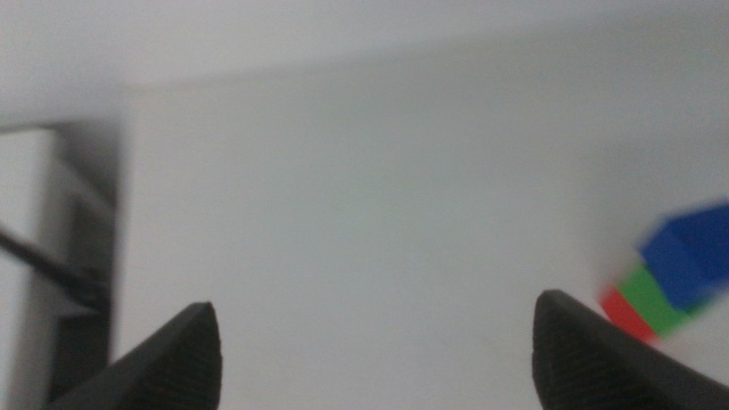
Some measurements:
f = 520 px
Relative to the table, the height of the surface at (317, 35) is 2.3 inches.
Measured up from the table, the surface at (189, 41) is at 3.0 inches.
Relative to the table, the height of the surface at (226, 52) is 2.0 inches.
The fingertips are 14.0 inches off the table.
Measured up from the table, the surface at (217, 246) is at 0.0 inches.
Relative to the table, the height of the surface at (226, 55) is 1.9 inches.
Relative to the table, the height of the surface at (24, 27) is 4.8 inches.
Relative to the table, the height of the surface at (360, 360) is 0.0 inches.
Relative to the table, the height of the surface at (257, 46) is 2.1 inches.
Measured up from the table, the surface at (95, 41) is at 3.6 inches.
